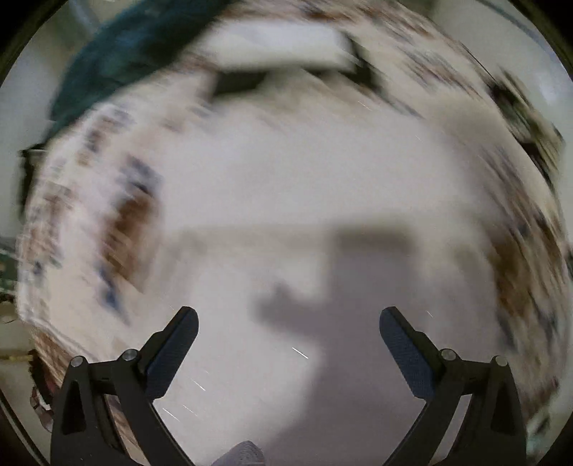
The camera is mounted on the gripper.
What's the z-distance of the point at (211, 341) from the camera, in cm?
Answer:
Approximately 18.8 cm
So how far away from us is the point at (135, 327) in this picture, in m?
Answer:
Approximately 0.196 m
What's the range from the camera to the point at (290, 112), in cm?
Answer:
Approximately 26.2 cm
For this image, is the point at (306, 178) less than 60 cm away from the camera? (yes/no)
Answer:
Yes
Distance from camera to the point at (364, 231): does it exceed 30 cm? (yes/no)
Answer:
No
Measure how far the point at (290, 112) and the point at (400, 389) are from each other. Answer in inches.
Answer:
Approximately 14.1 in
